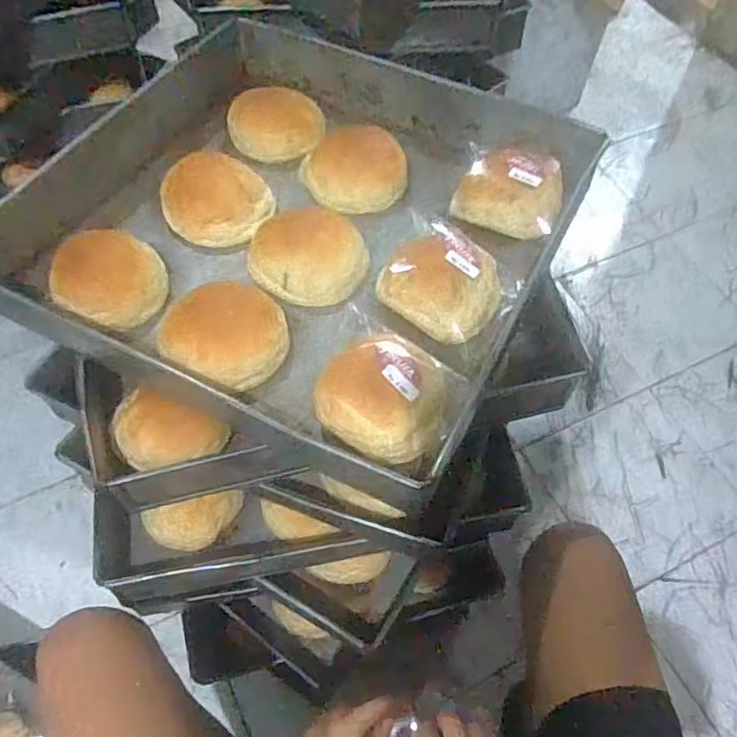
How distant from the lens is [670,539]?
0.95 meters

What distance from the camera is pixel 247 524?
600 millimetres

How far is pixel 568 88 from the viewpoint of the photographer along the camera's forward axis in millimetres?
1413

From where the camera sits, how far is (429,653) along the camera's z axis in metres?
0.82

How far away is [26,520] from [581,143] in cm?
96.6

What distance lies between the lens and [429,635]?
82.9 centimetres

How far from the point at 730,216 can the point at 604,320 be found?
0.42 meters

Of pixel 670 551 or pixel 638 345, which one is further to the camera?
pixel 638 345

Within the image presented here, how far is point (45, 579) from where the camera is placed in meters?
0.91

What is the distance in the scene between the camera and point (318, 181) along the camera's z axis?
59.7 cm

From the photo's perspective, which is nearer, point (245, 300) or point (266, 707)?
point (245, 300)

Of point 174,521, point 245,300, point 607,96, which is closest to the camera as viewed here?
point 245,300

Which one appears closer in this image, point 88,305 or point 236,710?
point 88,305

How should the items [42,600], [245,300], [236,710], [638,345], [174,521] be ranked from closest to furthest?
1. [245,300]
2. [174,521]
3. [236,710]
4. [42,600]
5. [638,345]

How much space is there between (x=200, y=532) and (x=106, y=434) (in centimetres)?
13.8

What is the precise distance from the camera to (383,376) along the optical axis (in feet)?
1.41

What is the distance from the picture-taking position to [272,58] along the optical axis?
0.69 m

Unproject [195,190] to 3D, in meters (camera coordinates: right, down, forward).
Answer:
(-0.148, -0.147, 0.548)

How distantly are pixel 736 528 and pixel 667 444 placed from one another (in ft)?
0.58

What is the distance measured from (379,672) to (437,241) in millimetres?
578

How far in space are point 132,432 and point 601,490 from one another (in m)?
0.80

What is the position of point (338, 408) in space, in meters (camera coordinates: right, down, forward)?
(-0.022, 0.032, 0.435)

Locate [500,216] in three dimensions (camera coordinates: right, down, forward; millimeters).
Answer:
(121, -134, 574)
